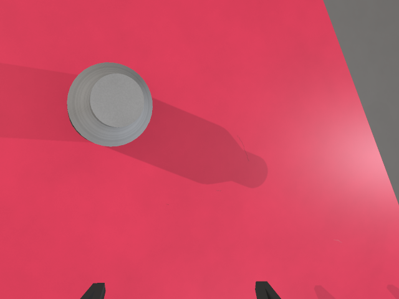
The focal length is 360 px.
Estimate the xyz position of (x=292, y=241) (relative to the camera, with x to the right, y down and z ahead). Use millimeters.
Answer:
(95, 95, 377)

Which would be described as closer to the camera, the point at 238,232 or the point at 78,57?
the point at 78,57

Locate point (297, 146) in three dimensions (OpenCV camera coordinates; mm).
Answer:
(100, -3, 374)

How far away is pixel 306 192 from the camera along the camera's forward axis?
0.380 meters

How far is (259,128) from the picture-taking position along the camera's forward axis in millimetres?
358

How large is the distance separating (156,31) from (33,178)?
6.37 inches

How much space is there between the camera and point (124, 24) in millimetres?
310

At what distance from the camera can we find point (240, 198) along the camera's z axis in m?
0.355

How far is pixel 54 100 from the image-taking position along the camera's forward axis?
0.965ft

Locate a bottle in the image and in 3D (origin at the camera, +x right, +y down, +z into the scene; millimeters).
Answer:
[109,104], at (-50, -25, 201)

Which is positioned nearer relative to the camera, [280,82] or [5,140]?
[5,140]

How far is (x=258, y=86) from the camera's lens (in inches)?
13.99

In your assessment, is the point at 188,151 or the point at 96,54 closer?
the point at 96,54

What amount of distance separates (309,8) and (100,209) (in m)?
0.283

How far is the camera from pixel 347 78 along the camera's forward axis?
1.281 ft

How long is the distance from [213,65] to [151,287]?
21.1cm

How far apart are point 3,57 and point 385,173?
0.399 m

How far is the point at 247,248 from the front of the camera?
36.0 centimetres
